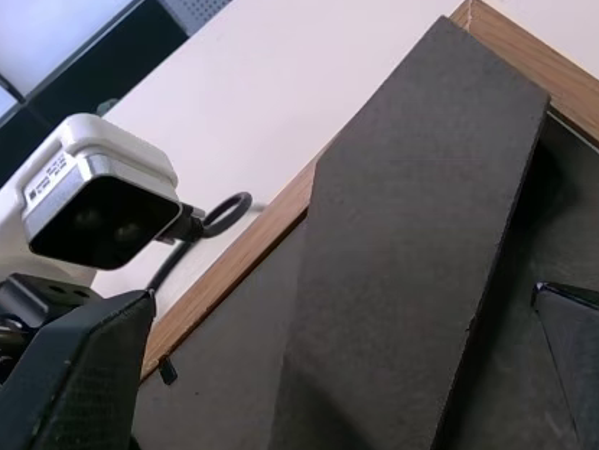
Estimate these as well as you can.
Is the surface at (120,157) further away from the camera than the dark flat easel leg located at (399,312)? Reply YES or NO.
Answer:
YES
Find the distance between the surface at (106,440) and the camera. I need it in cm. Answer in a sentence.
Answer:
Looking through the camera, the surface at (106,440) is about 7.6 centimetres away.
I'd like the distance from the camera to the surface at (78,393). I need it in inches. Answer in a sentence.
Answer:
Looking through the camera, the surface at (78,393) is about 2.7 inches away.
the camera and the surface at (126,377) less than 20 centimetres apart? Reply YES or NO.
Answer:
YES
